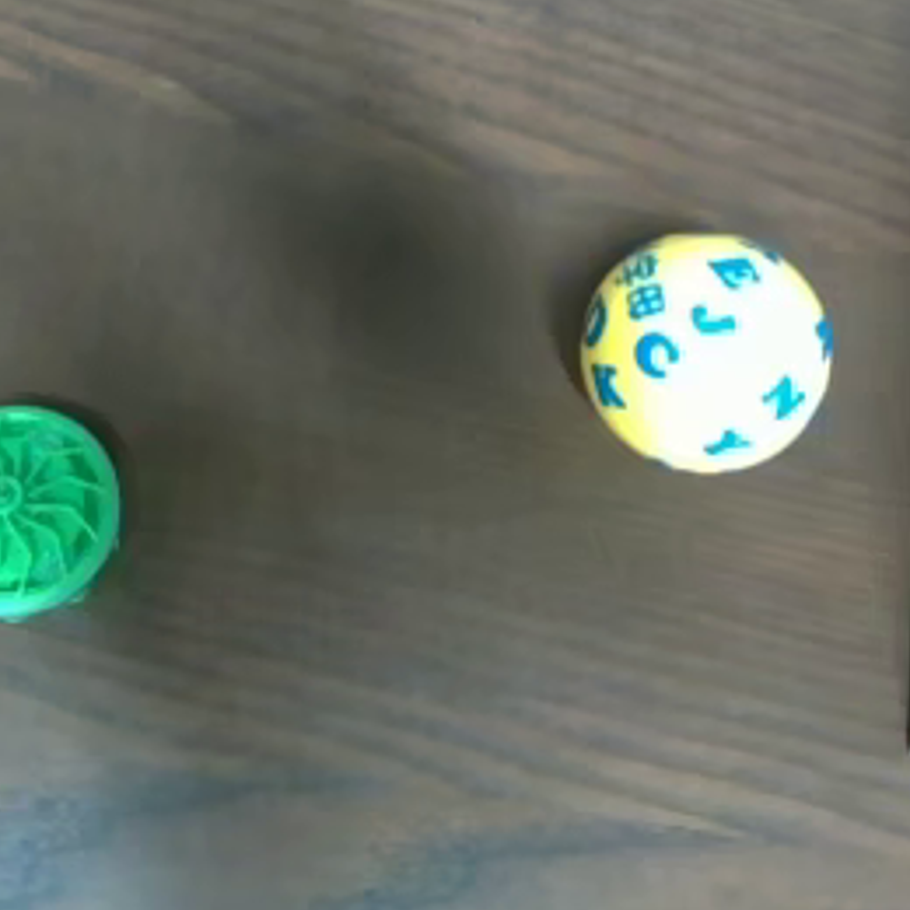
- The yellow ball should sit in the middle of the final image. Trimming is not allowed, only adding canvas: which side, right or left?
- Right.
- To slide the yellow ball away from the centre of the photo, which side of it should I push, right or left?
- Left.
